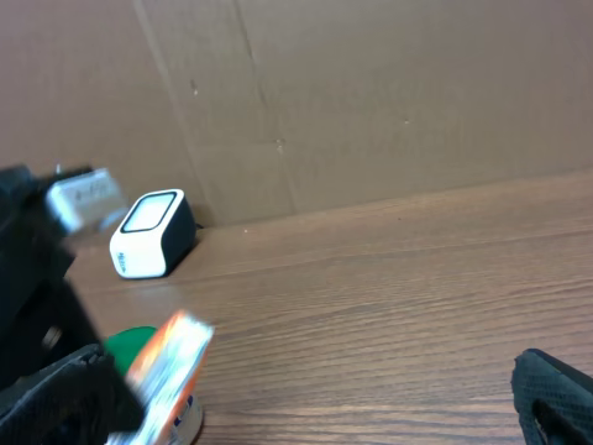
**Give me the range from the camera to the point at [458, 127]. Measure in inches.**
21.6 inches

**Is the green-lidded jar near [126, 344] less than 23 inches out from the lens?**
yes

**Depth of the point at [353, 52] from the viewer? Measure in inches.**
21.0 inches

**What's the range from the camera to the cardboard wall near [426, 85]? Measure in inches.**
21.0 inches

